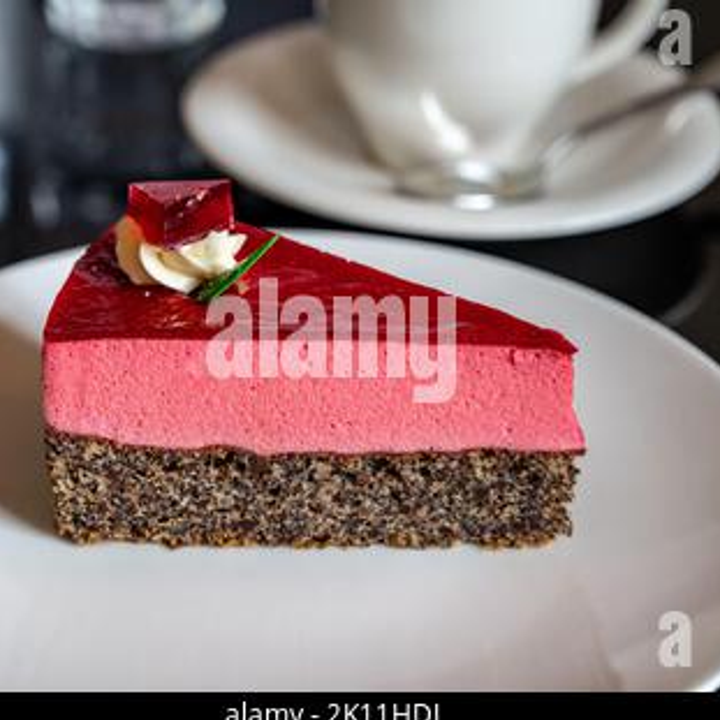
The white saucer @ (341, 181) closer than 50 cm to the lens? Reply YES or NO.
NO
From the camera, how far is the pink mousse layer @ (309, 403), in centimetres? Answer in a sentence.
The distance from the camera to the pink mousse layer @ (309, 403) is 50.6 cm.
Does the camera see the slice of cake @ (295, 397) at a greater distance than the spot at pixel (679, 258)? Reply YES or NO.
NO
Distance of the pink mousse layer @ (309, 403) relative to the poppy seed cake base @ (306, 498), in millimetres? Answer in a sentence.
distance from the poppy seed cake base @ (306, 498) to the pink mousse layer @ (309, 403) is roughly 20 mm
